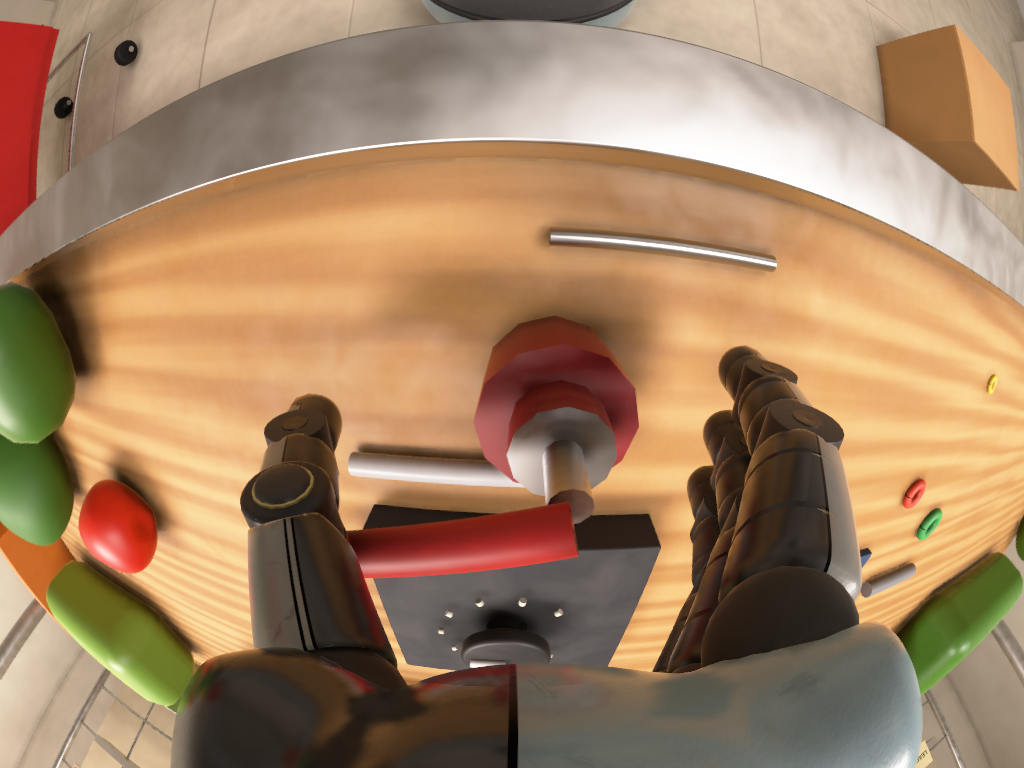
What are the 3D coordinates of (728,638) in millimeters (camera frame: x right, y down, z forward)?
(28, 33, 37)

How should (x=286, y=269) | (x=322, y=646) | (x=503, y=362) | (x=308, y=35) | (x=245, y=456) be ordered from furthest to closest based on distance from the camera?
(x=308, y=35)
(x=245, y=456)
(x=286, y=269)
(x=503, y=362)
(x=322, y=646)

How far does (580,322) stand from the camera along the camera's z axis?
0.203 meters

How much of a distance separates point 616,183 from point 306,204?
168 mm

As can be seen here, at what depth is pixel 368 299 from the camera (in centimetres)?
20.0

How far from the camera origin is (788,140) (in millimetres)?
121

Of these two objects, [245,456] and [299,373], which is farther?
[245,456]

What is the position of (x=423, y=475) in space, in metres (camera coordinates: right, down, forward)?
(-0.054, 0.056, 0.227)

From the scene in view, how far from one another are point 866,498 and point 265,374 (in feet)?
1.753

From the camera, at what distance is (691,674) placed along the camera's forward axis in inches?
1.25

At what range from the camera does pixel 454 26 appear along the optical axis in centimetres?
11.0

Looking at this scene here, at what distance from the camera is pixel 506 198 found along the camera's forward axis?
178mm

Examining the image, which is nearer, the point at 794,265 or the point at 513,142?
the point at 513,142

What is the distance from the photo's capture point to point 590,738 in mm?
19

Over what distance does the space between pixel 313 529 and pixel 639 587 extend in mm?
241

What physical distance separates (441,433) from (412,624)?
177 millimetres

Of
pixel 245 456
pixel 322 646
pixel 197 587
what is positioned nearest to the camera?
pixel 322 646

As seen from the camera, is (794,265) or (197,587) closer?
(794,265)

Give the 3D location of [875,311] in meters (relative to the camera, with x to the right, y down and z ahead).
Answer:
(0.264, -0.053, 0.188)

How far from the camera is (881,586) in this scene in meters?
0.304

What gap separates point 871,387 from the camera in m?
0.211

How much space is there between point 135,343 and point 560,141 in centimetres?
35.1

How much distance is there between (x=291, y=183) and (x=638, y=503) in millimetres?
301
